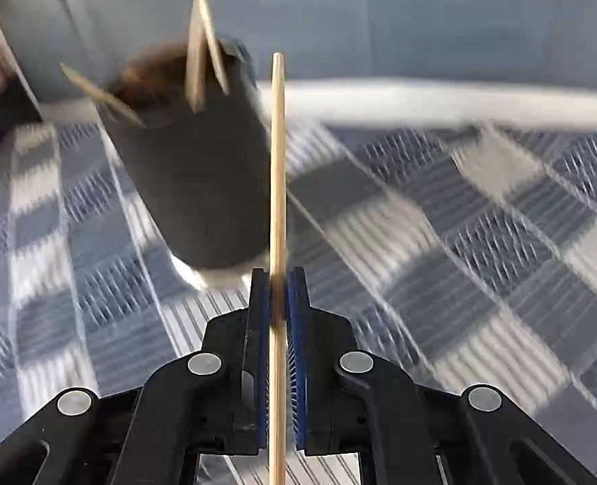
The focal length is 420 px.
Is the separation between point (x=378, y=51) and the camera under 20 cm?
no
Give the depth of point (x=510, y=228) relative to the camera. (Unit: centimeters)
32.5 cm
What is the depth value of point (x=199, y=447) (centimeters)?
7.2 cm
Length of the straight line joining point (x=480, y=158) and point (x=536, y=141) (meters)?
0.065 m
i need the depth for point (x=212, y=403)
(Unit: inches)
3.1 in
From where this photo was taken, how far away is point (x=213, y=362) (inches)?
3.3 in
